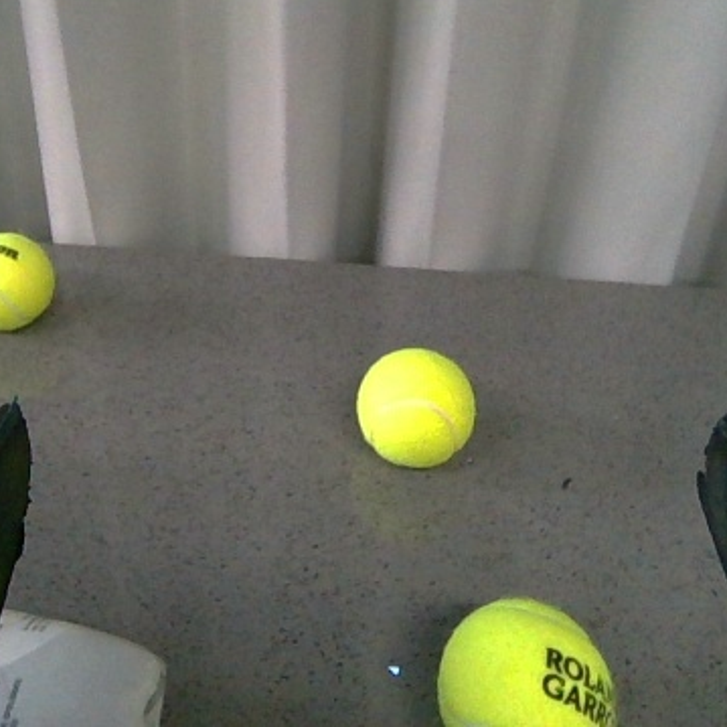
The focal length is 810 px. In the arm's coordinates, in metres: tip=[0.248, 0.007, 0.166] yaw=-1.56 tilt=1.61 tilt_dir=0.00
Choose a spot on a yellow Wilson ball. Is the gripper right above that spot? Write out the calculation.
Yellow Wilson ball: pixel (521, 665)
Going straight down, the gripper lands: below the picture
Offset right in the picture ≈ 0.076 m
Offset up in the picture ≈ 0.113 m
Picture right, in the arm's axes = (cos(yaw), sin(yaw)) = (cos(-1.56), sin(-1.56)) = (0.011, -1.000)
Picture up, in the arm's axes = (-sin(yaw), cos(yaw)) = (1.000, 0.011)
Move = offset right × picture right + offset up × picture up = 0.076 × (0.011, -1.000) + 0.113 × (1.000, 0.011) = (0.114, -0.075) m
Target = tip + move = (0.248, 0.007) + (0.114, -0.075) = (0.362, -0.068) m
Length of the move = √(0.114² + (-0.075)²) = 0.136 m
Lined up (within 0.02 m)? 0.136 ≥ 0.02, so no
